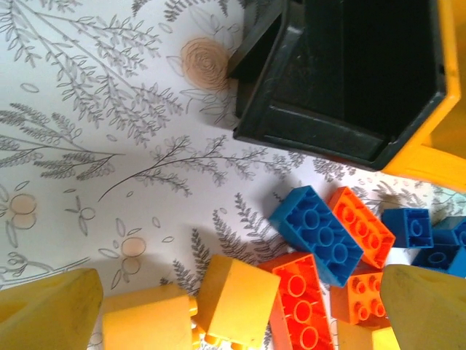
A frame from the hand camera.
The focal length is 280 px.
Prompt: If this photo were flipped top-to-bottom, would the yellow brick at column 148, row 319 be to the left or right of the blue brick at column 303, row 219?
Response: Left.

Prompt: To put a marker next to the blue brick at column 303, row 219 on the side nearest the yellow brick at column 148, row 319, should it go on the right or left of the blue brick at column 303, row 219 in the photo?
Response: Left.

